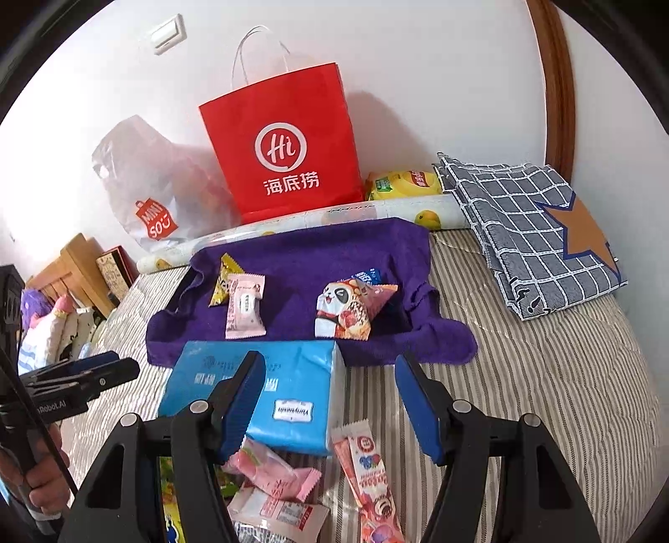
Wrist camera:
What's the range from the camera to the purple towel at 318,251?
I'd estimate 37.9 cm.
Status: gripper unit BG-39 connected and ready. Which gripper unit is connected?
Unit BG-39
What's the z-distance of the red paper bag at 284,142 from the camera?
34.5 cm from the camera.
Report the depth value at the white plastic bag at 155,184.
Roughly 34.7 cm from the viewpoint.
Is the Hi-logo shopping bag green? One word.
No
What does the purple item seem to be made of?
It seems to be made of soft fabric.
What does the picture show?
Two dark gripper jaws with blue tips reach toward a striped bed covered with snack packets, bags and folded cloths.
